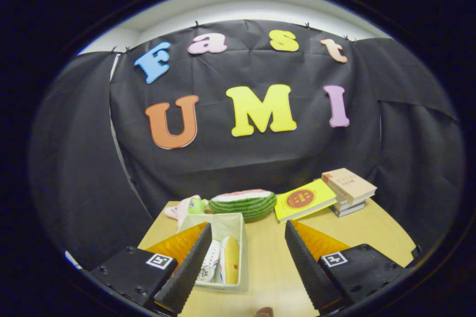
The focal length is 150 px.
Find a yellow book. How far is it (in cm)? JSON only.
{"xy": [313, 196], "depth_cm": 58.3}
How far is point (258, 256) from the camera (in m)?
0.416
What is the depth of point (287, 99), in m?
0.701
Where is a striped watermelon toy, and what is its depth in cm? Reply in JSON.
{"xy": [252, 202], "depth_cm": 56.0}
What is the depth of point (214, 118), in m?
0.723
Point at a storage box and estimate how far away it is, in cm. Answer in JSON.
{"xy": [228, 224], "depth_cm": 43.5}
